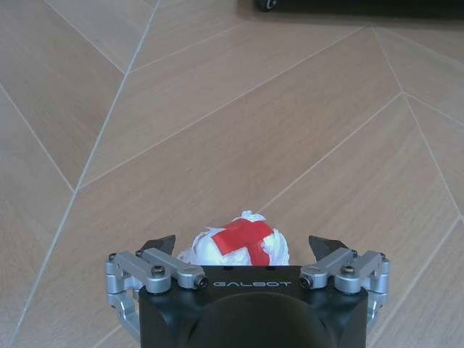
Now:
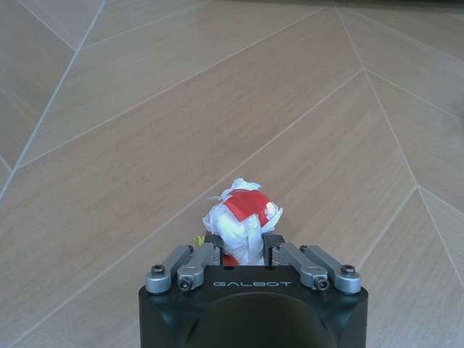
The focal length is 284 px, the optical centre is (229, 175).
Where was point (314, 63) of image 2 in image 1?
[352, 86]
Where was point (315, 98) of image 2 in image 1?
[355, 123]
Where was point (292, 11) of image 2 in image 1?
[329, 32]
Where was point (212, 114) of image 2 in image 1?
[255, 139]
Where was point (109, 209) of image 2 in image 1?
[162, 232]
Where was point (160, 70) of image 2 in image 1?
[204, 93]
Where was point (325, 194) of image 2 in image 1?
[368, 223]
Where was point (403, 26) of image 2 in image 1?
[443, 46]
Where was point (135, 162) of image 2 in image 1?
[185, 186]
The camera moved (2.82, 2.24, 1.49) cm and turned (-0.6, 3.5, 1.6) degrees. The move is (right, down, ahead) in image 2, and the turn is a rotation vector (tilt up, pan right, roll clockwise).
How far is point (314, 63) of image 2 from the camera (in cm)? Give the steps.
Same point in image 1: (352, 86)
Lens distortion: small
With the camera's turn undone = (352, 86) rotated by (0.6, -3.5, -1.6) degrees = (330, 82)
Parallax in y = 82 − 63 = 19 px
Pixels from centre = 82 − 175 = -93 px
Depth = (focal length × move down − pixels from centre × move ahead) ÷ parallax = (284 × 2.24 − (-93) × 1.49) ÷ 19 = (636.16 − (-138.57)) ÷ 19 = 774.73 ÷ 19 = 40.8 cm
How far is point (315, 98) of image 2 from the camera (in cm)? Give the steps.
Same point in image 1: (355, 123)
Lens distortion: small
With the camera's turn undone = (355, 123) rotated by (0.6, -3.5, -1.6) degrees = (333, 118)
Parallax in y = 118 − 98 = 20 px
Pixels from centre = 118 − 175 = -57 px
Depth = (focal length × move down − pixels from centre × move ahead) ÷ parallax = (284 × 2.24 − (-57) × 1.49) ÷ 20 = (636.16 − (-84.93)) ÷ 20 = 721.09 ÷ 20 = 36.1 cm
